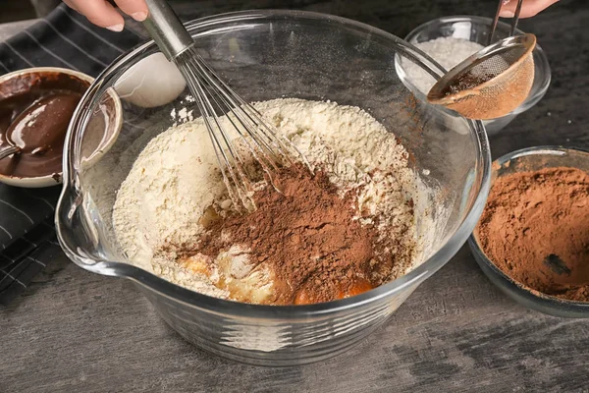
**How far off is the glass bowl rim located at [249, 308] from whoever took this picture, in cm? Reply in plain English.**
The estimated depth of the glass bowl rim located at [249, 308] from the camera is 46.8 cm.

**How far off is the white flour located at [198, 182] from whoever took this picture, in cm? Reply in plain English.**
The estimated depth of the white flour located at [198, 182] from the camera is 59.9 cm.

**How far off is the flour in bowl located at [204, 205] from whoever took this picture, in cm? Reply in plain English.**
The estimated depth of the flour in bowl located at [204, 205] from the camera is 59.3 cm.

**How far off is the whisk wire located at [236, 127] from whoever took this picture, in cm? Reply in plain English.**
The estimated depth of the whisk wire located at [236, 127] from the camera is 57.1 cm.

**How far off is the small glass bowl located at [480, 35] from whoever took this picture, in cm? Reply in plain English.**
The estimated depth of the small glass bowl located at [480, 35] from the camera is 74.6 cm.

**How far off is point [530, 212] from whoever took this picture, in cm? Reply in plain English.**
The estimated depth of point [530, 212] from the camera is 60.6 cm.

